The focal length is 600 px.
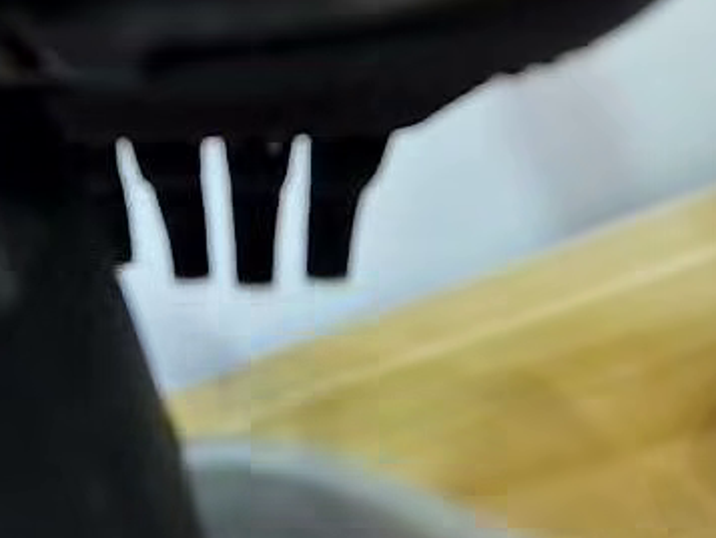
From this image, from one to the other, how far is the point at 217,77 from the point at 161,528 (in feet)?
0.151

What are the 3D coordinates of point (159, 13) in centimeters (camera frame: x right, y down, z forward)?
(-1.6, -2.1, 4.7)

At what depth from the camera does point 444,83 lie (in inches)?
2.50

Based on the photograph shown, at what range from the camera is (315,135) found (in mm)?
70

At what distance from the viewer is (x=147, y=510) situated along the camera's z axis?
5.8 cm

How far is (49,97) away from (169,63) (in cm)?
1.2

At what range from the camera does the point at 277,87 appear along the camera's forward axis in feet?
0.194

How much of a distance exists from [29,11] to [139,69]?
1.0 centimetres

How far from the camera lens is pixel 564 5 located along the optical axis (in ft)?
0.190

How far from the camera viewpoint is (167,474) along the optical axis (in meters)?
0.061

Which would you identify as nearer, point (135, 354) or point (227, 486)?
point (135, 354)

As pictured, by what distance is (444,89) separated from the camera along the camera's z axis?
2.52 inches

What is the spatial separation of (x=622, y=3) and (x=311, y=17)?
0.095 ft

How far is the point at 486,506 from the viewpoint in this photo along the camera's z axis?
187 millimetres

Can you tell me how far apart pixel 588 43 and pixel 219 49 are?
3.7 centimetres

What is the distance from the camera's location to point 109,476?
0.053 m

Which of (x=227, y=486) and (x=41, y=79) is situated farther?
(x=227, y=486)

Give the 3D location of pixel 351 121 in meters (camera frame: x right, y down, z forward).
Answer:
(-0.001, -0.016, 0.067)

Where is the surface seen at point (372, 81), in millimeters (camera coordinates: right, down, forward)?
(1, -19, 62)
